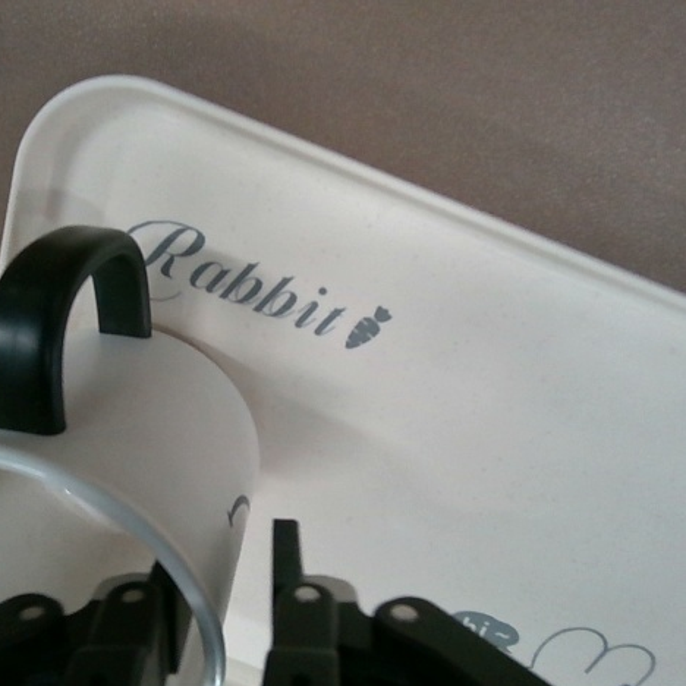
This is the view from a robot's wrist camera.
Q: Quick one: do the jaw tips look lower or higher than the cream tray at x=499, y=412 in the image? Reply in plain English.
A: In the image, the jaw tips appear lower than the cream tray at x=499, y=412.
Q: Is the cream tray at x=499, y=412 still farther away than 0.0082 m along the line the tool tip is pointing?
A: yes
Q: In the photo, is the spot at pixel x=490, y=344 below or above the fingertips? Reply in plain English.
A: The spot at pixel x=490, y=344 appears above the fingertips in the photo.
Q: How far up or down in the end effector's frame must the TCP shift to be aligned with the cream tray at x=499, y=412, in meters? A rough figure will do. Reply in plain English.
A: The up/down offset of the cream tray at x=499, y=412 from the tool axis, in the gripper frame, is 0.04 m up.
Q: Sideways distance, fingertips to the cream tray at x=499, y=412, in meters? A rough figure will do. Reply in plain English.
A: Laterally, the cream tray at x=499, y=412 lies away from the gripper tips by 0.08 m right.
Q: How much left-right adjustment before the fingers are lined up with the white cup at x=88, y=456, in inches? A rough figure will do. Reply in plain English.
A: The lateral shift required before the jaws line up with the white cup at x=88, y=456 is 1 in left.
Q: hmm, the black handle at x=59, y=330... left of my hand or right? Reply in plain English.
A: The lateral correction needed for the black handle at x=59, y=330 is to the left.
